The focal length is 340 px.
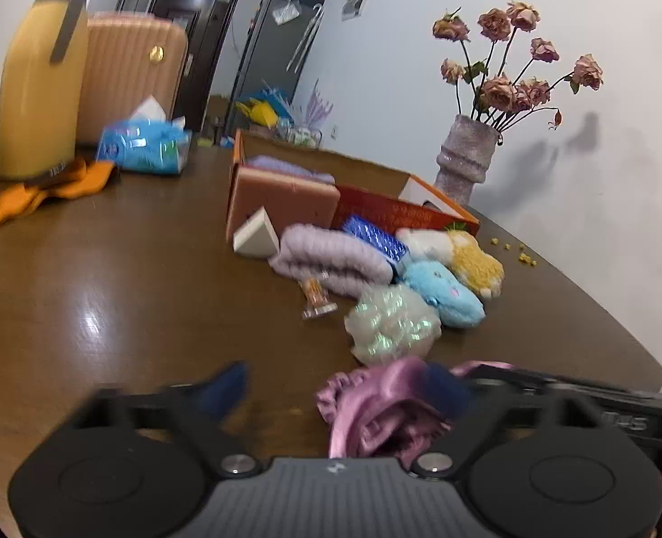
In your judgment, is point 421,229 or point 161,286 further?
point 421,229

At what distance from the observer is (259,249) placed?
0.310 m

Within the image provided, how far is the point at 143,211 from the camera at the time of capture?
1.077ft

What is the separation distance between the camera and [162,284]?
0.787 ft

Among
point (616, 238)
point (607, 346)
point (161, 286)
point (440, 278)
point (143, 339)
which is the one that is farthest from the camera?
point (616, 238)

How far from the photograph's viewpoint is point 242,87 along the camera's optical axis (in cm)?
273.6

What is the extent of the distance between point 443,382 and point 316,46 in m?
3.177

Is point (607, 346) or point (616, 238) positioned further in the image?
point (616, 238)

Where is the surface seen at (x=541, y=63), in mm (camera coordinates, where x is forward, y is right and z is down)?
(738, 640, -641)

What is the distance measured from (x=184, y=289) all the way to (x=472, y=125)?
758 millimetres

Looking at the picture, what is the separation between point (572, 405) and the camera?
0.073 m

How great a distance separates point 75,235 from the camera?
25.0 centimetres

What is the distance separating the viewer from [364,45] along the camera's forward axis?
1.760 m

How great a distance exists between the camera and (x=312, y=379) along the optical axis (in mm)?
206

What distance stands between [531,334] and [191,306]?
0.375 metres

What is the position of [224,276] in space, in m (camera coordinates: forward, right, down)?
(0.274, -0.090, 0.006)

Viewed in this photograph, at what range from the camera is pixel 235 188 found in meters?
0.301

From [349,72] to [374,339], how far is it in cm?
217.0

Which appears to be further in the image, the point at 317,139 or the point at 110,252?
the point at 317,139

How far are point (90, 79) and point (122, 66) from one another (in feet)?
0.204

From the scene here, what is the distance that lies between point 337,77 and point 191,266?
7.430ft

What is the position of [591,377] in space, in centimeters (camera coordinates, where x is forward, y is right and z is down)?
(30.9, 32.3, 13.1)

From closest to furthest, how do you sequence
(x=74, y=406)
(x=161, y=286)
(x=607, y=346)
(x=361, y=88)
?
(x=74, y=406), (x=161, y=286), (x=607, y=346), (x=361, y=88)
